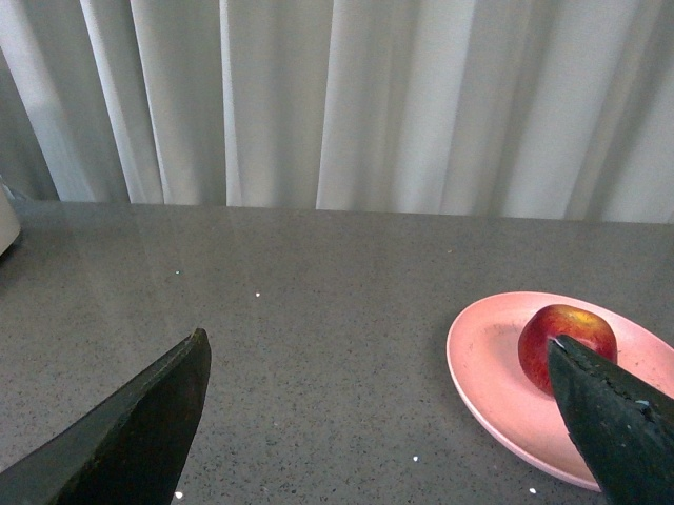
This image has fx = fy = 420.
In the direction the fingers point, how far is the apple at <555, 320> ahead of the jaws? Report lengths in cm. Tell me briefly. Roughly 20.8 cm.
side-to-side offset of the apple at <555, 320> from fingertips
Report lengths in cm. Tell me briefly. 18.1 cm right, approximately.
